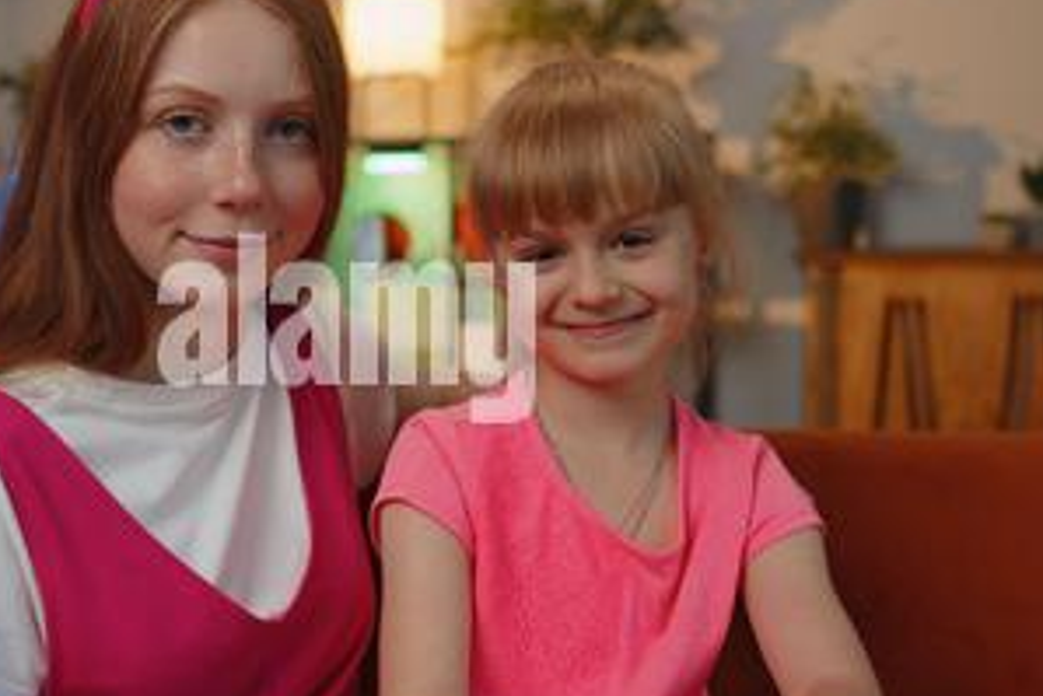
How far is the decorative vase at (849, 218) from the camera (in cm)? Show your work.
Endpoints: (851, 179), (849, 249)
Physical size ~ 14.0 cm
Apparent size = sqrt((851 - 849)**2 + (249 - 179)**2) = 70 px
Focal length ~ 1510 px
Depth = focal length * physical size / apparent size = 1510 * 14.0 / 70 = 302.0 cm
